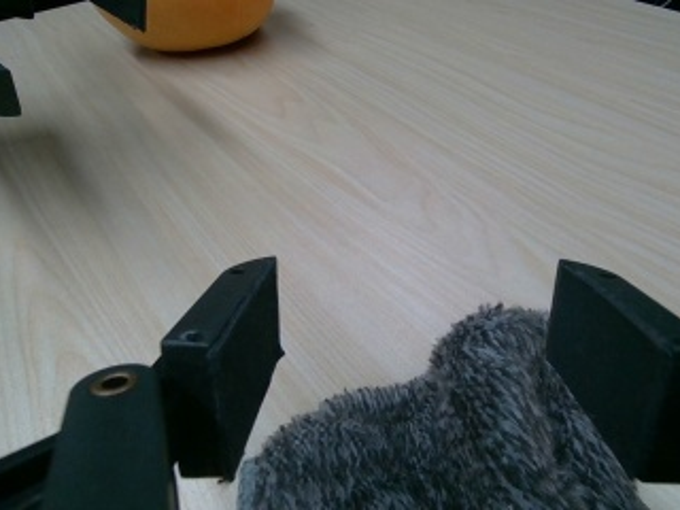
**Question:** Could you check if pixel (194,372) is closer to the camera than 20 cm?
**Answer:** yes

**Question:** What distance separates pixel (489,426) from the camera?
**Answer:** It's roughly 11.1 cm from the lens.

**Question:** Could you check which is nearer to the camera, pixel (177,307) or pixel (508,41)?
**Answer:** Pixel (177,307) is closer.

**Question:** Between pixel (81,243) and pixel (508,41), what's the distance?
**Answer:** Straight line: 34.6 cm.

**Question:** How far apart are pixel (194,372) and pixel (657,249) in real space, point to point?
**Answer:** I'd say 21.8 cm.

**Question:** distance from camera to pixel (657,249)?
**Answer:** It's about 20.5 cm away.

